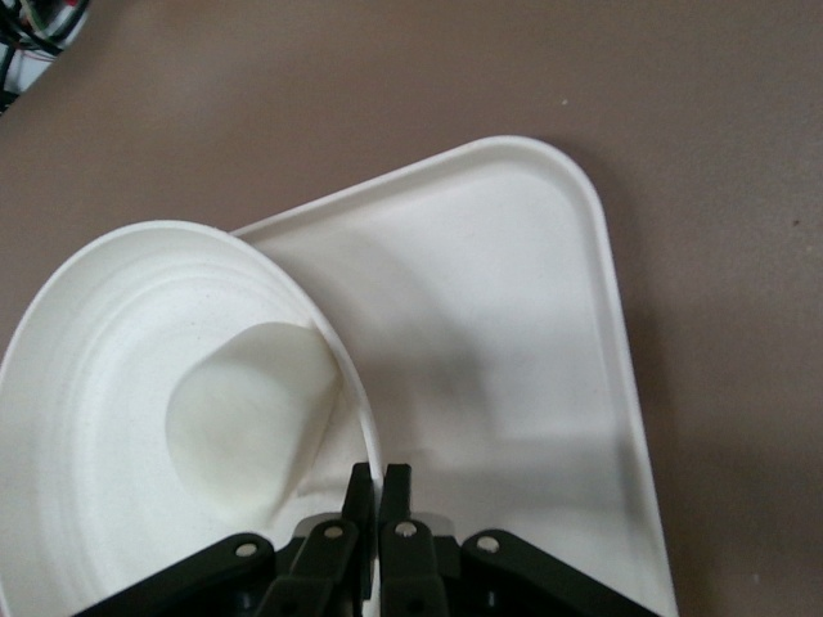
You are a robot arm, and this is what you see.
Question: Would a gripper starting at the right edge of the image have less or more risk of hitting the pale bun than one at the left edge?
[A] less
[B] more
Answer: [A] less

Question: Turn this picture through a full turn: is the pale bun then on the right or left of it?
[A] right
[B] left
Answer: [B] left

